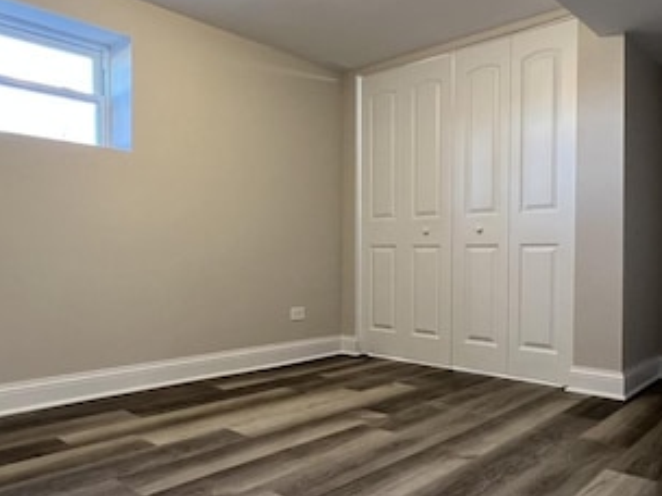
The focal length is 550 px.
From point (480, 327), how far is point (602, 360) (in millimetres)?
812

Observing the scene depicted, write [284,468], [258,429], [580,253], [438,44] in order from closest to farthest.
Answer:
[284,468] → [258,429] → [580,253] → [438,44]

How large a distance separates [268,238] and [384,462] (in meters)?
2.24

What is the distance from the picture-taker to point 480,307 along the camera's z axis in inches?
150

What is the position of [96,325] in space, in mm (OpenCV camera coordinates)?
(-1365, 456, 3088)

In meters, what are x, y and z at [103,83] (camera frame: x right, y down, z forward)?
(-1.41, -1.00, 3.35)

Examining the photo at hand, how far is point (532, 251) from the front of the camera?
3.59 metres

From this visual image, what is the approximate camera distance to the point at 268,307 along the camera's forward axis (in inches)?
159

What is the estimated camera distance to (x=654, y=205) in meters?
3.65

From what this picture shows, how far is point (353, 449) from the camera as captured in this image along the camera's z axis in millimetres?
2264

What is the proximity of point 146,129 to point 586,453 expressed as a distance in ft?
9.52

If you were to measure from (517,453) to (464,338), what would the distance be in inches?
65.7

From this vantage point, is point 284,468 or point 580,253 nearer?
point 284,468

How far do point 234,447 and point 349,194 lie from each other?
270cm

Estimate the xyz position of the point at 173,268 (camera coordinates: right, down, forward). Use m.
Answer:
(-1.02, 0.14, 3.46)

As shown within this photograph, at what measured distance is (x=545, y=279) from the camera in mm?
3518

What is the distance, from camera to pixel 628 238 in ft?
10.7

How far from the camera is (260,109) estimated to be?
4002 millimetres

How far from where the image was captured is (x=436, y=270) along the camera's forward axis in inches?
160

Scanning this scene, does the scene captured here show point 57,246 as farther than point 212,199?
No

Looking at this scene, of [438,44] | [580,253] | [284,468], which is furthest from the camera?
[438,44]

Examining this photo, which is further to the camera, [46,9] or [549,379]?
[549,379]

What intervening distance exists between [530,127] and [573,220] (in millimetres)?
679
